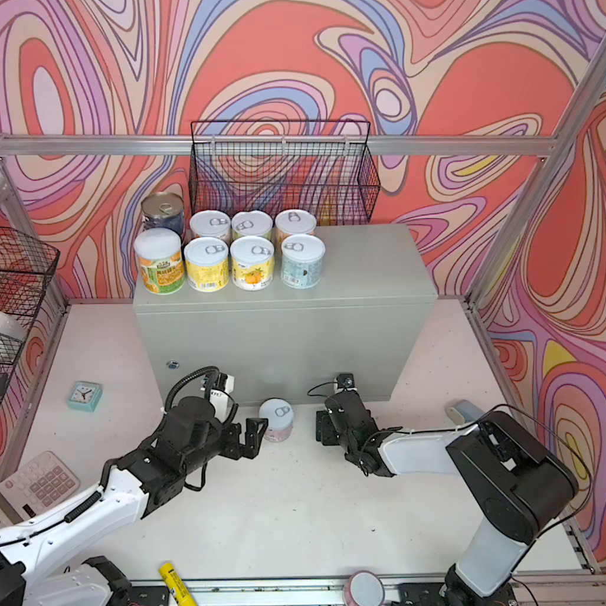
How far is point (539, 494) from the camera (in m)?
0.484
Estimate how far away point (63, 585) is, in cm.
56.6
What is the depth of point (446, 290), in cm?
129.0
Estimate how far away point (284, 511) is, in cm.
86.5
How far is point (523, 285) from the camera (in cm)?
106.7
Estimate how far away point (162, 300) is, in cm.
75.0
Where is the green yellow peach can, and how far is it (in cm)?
(162, 279), 72.8 cm
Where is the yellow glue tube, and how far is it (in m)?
(174, 582), 0.758 m
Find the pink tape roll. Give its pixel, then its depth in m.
(364, 593), 0.726 m
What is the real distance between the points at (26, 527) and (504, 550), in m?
0.572
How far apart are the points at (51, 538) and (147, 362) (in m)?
0.439
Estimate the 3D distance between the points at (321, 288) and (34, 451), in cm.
70.6
